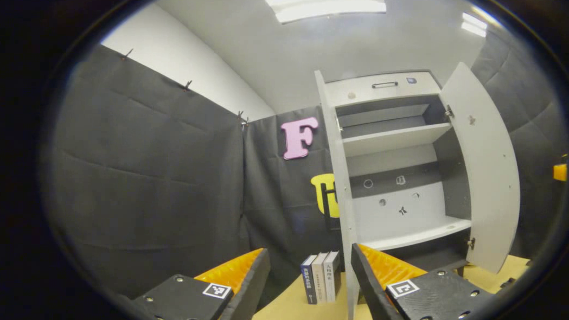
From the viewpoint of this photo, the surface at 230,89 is 2043 mm away.
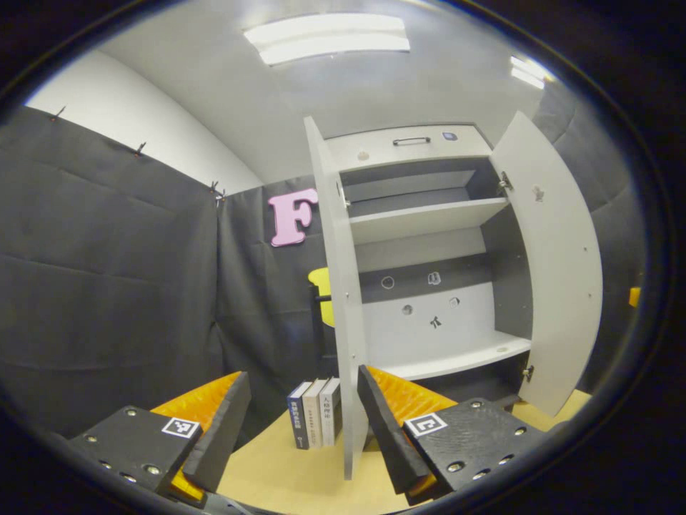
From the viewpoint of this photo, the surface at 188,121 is 1504 mm away.
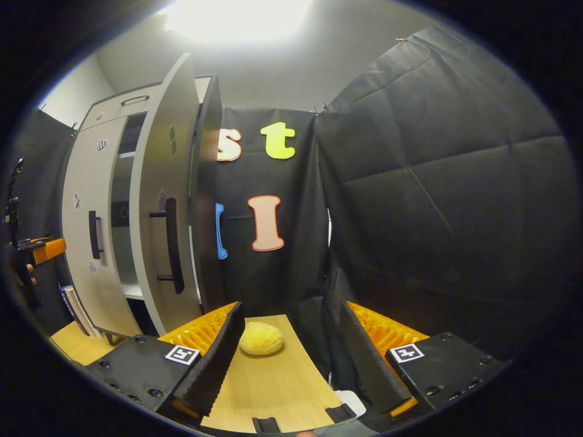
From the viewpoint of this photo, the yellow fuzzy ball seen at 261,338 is 492 mm away.
